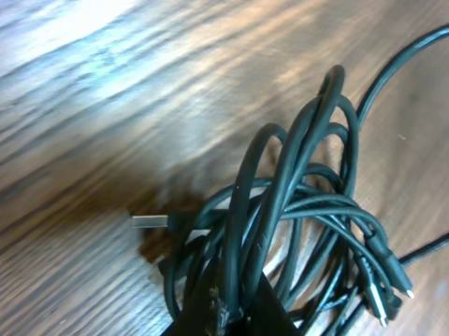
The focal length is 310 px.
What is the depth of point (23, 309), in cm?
11.0
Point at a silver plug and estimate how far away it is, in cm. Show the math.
Pixel: (151, 221)
Endpoints: (131, 221), (167, 221)
Span in pixels = 167 − 131 = 36 px
Real span ≈ 1.5 cm
Depth = focal length × real span ÷ span in pixels = 310 × 1.5 ÷ 36 = 12.9 cm
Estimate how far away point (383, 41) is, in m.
0.167
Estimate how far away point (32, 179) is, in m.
0.107
